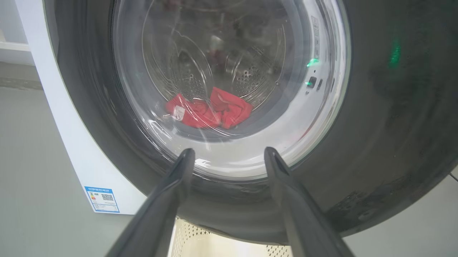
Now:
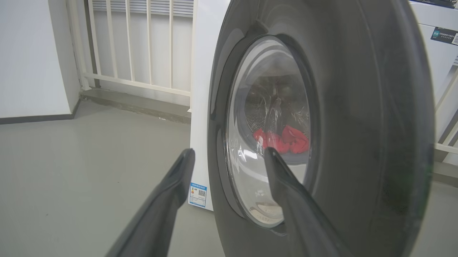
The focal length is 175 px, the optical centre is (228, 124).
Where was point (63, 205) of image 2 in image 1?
out of view
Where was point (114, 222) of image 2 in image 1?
out of view
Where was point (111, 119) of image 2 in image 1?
out of view
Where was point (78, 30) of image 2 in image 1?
out of view
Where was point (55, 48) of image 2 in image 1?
out of view
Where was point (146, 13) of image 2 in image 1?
out of view
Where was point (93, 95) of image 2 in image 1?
out of view
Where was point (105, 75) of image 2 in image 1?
out of view
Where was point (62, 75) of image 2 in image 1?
out of view
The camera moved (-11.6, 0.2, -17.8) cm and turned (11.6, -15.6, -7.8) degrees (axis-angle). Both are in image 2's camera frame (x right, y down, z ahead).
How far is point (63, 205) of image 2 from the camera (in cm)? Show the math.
Match in image 1: out of view, so can't triangulate
Estimated depth ≈ 59.0 cm
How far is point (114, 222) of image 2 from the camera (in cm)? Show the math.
Match in image 1: out of view, so can't triangulate
Estimated depth ≈ 56.4 cm
